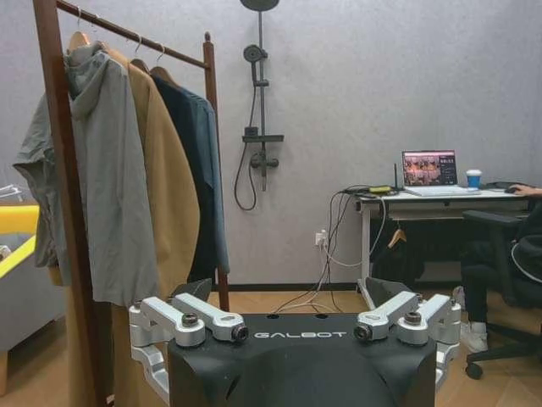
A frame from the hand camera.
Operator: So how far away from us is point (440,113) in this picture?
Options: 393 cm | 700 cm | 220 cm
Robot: 220 cm
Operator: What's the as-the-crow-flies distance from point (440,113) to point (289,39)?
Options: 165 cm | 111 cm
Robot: 111 cm
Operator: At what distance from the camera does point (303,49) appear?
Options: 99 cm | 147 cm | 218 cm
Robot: 218 cm
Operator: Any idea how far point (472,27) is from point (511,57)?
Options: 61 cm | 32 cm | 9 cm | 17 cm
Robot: 32 cm
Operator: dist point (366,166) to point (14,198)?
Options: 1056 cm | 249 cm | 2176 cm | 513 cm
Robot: 249 cm
